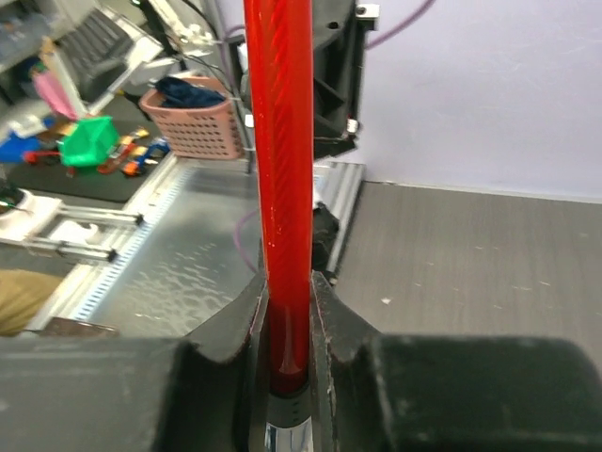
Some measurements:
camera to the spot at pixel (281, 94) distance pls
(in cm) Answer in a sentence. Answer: The z-distance from the camera to the spot at pixel (281, 94) is 7cm.
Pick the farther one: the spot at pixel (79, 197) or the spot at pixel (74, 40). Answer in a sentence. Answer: Of the spot at pixel (79, 197) and the spot at pixel (74, 40), the one with the larger depth is the spot at pixel (79, 197).
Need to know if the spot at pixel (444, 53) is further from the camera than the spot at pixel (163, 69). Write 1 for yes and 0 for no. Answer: 0
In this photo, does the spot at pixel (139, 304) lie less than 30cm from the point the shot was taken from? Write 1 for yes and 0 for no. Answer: 0
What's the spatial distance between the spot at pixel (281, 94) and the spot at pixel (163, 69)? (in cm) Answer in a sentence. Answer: In the real scene, the spot at pixel (281, 94) and the spot at pixel (163, 69) are separated by 86cm, point to point.
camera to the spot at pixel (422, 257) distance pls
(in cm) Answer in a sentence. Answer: The camera is separated from the spot at pixel (422, 257) by 73cm.
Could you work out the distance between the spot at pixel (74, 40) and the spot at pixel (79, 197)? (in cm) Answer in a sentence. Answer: The distance from the spot at pixel (74, 40) to the spot at pixel (79, 197) is 44cm.
